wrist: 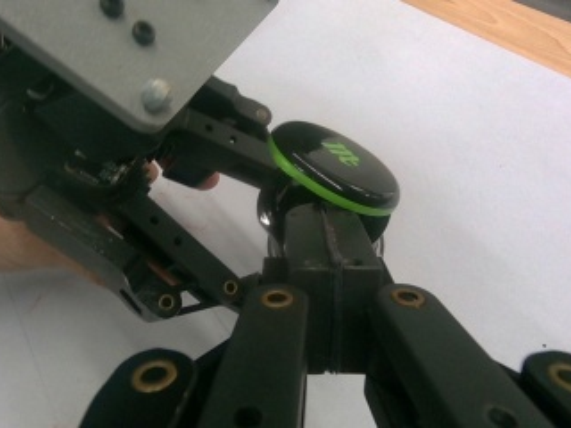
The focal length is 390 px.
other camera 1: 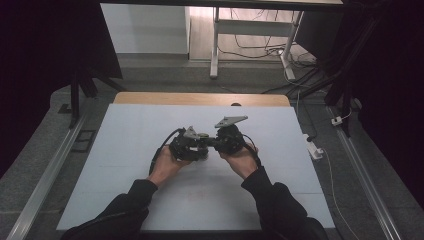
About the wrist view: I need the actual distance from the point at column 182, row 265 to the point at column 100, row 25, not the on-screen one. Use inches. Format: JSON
{"answer_in": 2.9}
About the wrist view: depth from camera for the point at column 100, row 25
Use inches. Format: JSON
{"answer_in": 2.7}
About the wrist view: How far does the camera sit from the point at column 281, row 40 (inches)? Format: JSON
{"answer_in": 13.5}
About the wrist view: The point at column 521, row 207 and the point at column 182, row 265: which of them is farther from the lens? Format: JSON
{"answer": "point at column 521, row 207"}
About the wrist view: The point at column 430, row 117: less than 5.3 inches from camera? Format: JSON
{"answer": false}
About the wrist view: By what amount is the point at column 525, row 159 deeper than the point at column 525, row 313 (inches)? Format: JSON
{"answer_in": 2.0}
